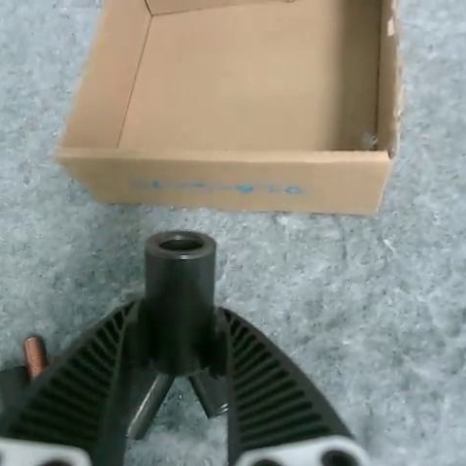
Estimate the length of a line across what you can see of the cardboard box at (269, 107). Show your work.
Real span ~ 15.3 cm
Edge pixels: (72, 107), (399, 107)
Apparent span = 399 - 72 = 327 px
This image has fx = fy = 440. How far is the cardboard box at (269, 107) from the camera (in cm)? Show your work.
Distance = focal length * real span / apparent span = 440 * 15.3 / 327 = 20.6 cm
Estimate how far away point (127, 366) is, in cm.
10.6
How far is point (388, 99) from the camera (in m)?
0.196
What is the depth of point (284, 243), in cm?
21.8
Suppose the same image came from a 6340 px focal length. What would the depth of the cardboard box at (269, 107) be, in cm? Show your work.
Distance = focal length * real span / apparent span = 6340 * 15.3 / 327 = 296.6 cm
